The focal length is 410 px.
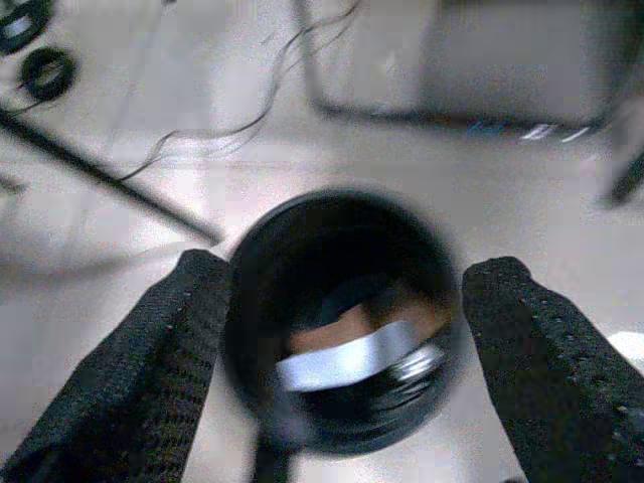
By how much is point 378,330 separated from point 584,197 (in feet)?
1.228

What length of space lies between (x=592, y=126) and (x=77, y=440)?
75.0 cm

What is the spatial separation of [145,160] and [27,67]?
51.5 centimetres

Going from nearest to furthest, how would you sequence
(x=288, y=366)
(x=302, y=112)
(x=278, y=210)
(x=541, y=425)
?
(x=541, y=425), (x=278, y=210), (x=288, y=366), (x=302, y=112)

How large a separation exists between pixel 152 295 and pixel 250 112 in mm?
829

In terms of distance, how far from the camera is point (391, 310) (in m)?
0.603

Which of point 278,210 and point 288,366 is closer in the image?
point 278,210

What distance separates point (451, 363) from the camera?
341 millimetres

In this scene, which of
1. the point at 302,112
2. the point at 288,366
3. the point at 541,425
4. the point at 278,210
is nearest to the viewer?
the point at 541,425

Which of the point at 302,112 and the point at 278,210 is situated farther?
the point at 302,112

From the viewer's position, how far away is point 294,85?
84.2 centimetres

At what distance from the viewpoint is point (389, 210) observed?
411 millimetres

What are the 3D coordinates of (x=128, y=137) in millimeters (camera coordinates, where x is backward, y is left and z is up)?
(-929, 453, 232)

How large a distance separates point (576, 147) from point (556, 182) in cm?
6.9

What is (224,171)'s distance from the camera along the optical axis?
824mm

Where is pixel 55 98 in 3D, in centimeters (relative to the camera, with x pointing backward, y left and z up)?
(-104.2, 69.8, 36.3)

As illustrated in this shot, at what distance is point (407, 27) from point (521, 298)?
0.874 m

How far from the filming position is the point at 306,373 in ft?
1.770

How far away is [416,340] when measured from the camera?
1.917ft

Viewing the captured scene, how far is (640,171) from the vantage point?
20.11 inches

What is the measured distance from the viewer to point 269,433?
37.9cm

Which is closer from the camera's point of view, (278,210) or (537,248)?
(278,210)

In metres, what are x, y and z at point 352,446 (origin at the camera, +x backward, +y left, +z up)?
(-0.358, -0.026, -0.186)
